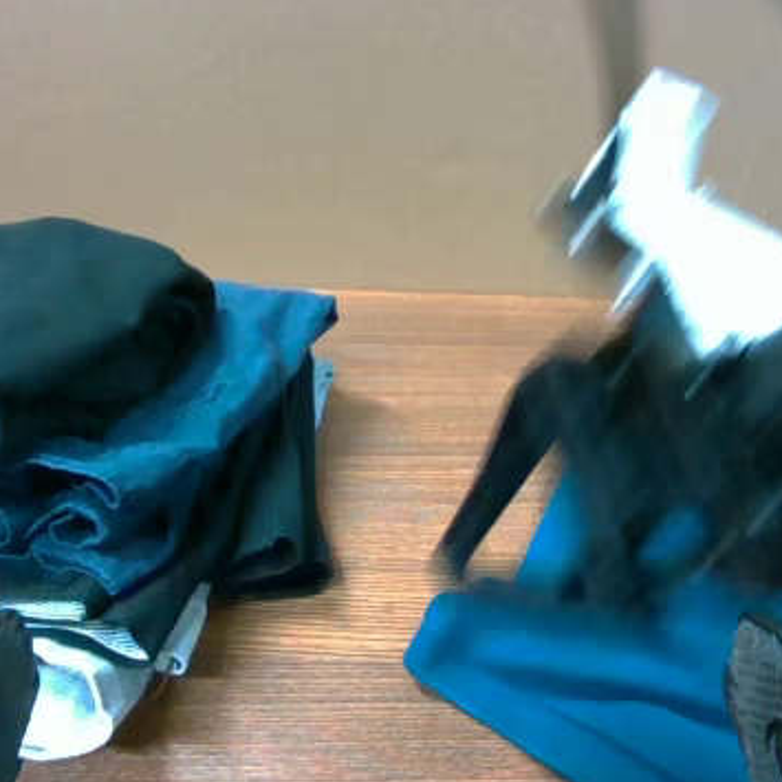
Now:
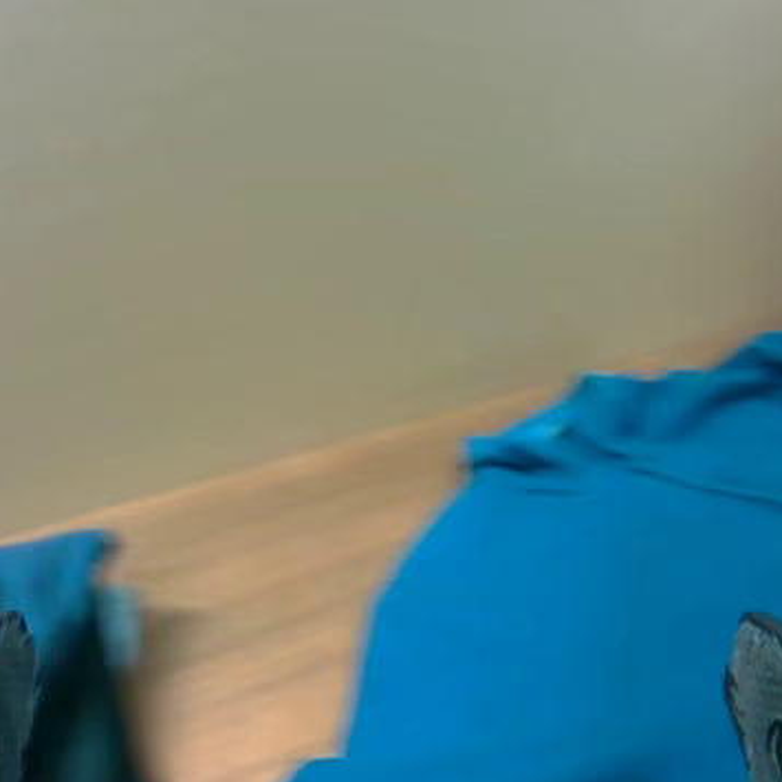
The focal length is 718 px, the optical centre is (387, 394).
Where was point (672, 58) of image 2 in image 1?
out of view
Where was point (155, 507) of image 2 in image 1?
[357, 301]
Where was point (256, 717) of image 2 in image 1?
[428, 520]
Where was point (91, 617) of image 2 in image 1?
[304, 372]
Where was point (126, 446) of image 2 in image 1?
[348, 232]
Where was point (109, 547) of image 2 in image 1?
[330, 316]
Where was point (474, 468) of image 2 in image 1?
hidden
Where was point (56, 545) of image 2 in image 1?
[282, 298]
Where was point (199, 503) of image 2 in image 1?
[401, 310]
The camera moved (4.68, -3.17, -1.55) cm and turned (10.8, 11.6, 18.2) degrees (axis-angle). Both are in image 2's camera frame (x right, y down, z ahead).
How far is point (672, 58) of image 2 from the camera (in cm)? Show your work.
Same point in image 1: out of view, so can't triangulate
Depth: about 62.9 cm
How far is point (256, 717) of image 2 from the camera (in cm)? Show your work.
Same point in image 1: (428, 520)
Lens distortion: small
With the camera's turn undone = (428, 520) rotated by (-10.8, -11.6, -18.2) degrees = (344, 668)
Shift in x = 344 - 256 = 88 px
Pixels from centre = 344 - 387 = -43 px
Depth = (focal length * move right - pixels from centre * move ahead) / shift = (718 * 4.68 - (-43) * (-1.55)) / 88 = (3360.24 - 66.65) / 88 = 3293.59 / 88 = 37.4 cm
